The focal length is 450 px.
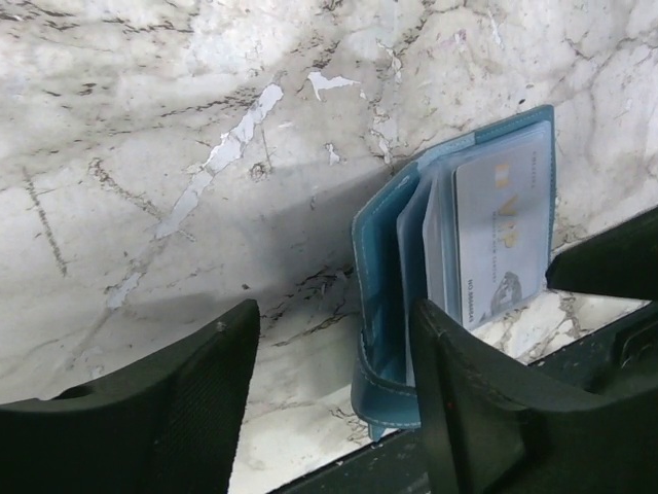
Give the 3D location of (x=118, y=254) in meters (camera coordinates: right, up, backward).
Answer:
(-0.065, -0.002, -0.143)

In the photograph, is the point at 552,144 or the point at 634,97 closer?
the point at 552,144

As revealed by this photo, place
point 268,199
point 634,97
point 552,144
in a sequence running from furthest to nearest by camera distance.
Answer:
point 634,97 → point 552,144 → point 268,199

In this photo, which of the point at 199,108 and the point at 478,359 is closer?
the point at 478,359

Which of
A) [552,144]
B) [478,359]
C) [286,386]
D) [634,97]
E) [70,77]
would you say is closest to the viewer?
[478,359]

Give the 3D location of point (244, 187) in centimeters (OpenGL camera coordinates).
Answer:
(-2.9, 2.0, -15.6)

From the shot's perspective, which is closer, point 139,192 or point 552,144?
point 139,192

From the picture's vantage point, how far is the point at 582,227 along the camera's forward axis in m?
0.273

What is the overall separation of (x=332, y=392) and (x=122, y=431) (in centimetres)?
15.3

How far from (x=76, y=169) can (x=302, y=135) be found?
0.072 meters

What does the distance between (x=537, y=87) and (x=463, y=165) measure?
71 millimetres

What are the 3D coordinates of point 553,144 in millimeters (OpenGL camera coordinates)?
(112, 51, -215)

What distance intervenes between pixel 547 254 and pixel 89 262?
8.51 inches

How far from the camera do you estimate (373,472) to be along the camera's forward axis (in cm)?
24.0

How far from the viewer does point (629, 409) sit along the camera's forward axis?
0.124 ft

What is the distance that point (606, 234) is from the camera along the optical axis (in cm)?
14.7

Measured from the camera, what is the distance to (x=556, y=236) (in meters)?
0.261

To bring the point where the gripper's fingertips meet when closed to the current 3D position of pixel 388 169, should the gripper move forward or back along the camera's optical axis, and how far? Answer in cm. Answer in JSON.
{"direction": "forward", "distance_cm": 3.5}

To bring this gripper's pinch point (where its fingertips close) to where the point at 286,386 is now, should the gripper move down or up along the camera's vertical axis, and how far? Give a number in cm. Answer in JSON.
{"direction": "down", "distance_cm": 3.9}

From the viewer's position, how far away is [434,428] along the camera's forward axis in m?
0.107

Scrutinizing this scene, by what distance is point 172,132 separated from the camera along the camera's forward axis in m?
0.140

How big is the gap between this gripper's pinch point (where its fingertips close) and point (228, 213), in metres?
0.049

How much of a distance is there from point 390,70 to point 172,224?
0.325 feet

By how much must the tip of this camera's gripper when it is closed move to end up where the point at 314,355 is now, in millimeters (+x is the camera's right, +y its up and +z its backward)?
(-8, -27, -45)

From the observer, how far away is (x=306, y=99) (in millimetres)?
158

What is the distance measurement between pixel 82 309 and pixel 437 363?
109 millimetres

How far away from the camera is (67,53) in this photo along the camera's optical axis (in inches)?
4.80
